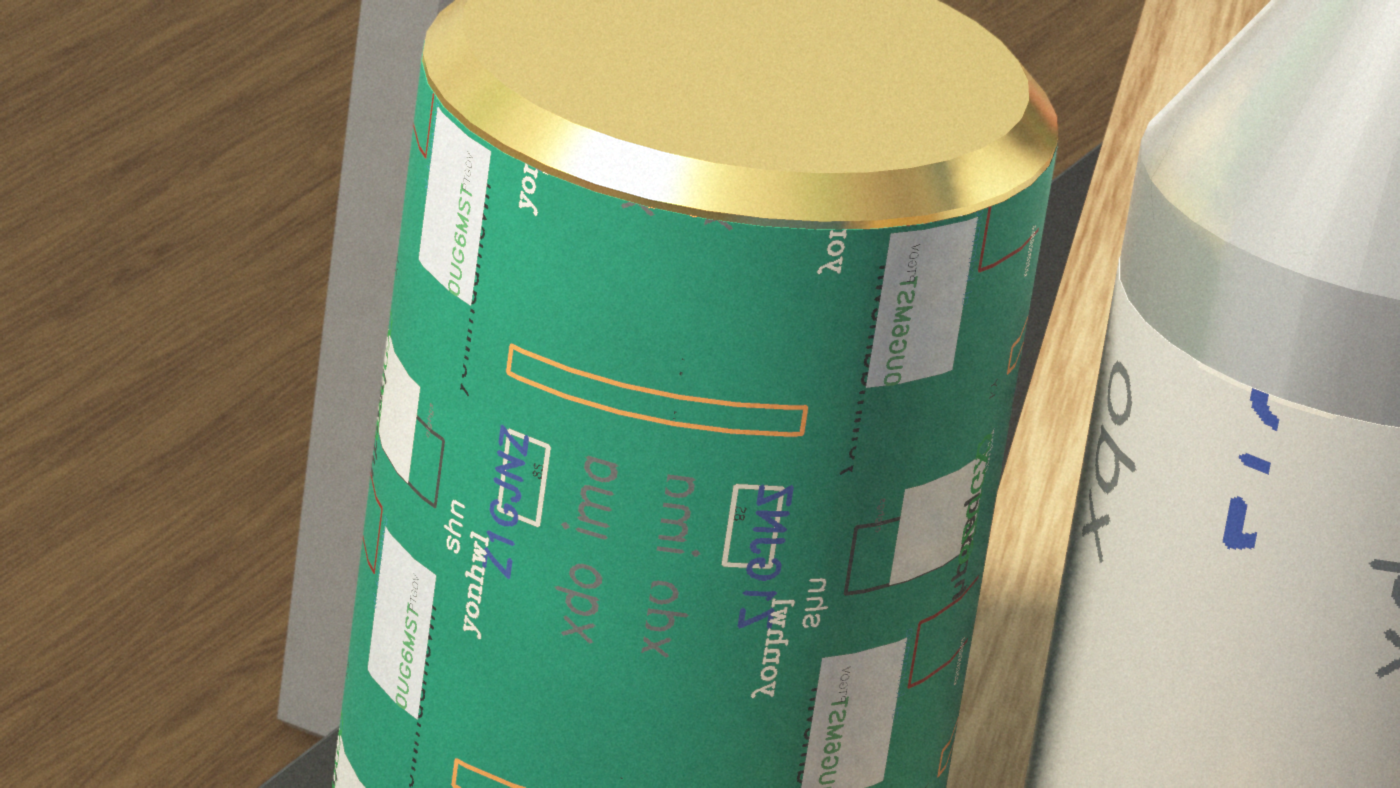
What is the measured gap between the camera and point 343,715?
0.731m

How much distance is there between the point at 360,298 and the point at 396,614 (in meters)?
1.607

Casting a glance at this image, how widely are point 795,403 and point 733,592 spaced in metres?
0.025

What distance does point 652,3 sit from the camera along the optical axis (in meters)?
0.708

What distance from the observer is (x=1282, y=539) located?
683 millimetres

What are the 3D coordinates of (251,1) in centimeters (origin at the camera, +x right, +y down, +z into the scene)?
(-22.7, -19.8, 306.5)

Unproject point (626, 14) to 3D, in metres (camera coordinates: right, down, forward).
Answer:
(-0.009, -0.044, 0.704)

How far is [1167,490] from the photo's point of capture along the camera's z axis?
691 millimetres

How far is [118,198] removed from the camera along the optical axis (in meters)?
2.830

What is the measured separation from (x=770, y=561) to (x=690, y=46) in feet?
0.199

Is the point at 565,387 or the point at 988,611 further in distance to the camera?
the point at 988,611

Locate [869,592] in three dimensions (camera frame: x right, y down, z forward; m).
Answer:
(0.019, 0.023, 0.695)

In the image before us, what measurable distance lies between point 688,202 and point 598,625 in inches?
2.12

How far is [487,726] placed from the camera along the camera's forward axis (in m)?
0.702

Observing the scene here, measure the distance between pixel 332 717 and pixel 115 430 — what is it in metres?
0.276

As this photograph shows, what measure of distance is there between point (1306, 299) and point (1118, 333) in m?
0.034

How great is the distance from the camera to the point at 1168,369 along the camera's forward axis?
68.7cm

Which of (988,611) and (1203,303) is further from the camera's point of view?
(988,611)

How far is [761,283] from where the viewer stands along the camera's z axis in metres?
0.670

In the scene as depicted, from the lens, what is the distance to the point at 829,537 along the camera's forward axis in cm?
68.8
